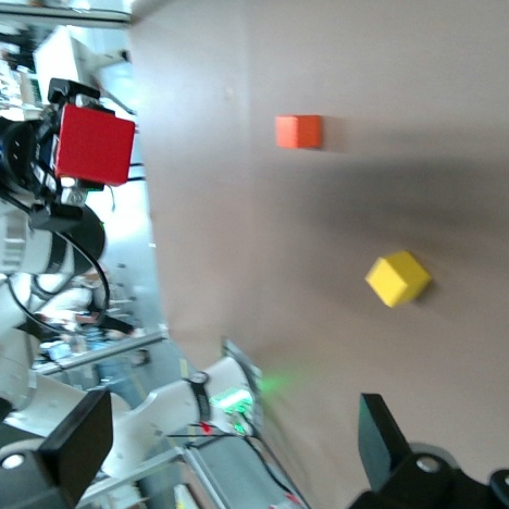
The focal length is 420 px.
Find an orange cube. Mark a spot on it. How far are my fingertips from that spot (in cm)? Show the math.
Where the fingertips would meet: at (240, 403), depth ≈ 16.4 cm
Orange cube: at (295, 131), depth ≈ 66.1 cm
Forward = object depth - fingertip depth = 66.1 - 16.4 = 49.7 cm
Right of the fingertips ≈ 5.3 cm
Down from the fingertips ≈ -24.6 cm
Straight-line distance = √(forward² + right² + down²) = √(49.7² + 5.3² + (-24.6)²) = 55.7 cm
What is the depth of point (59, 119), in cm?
32.5
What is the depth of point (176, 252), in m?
1.422
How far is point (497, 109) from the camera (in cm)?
43.6
